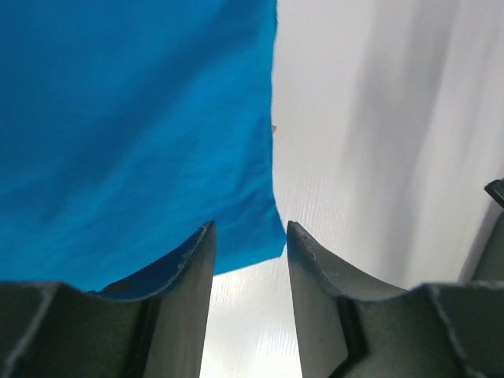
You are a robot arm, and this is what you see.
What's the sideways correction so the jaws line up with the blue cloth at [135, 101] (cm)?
7.4 centimeters to the left
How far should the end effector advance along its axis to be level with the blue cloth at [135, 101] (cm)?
9.3 centimeters
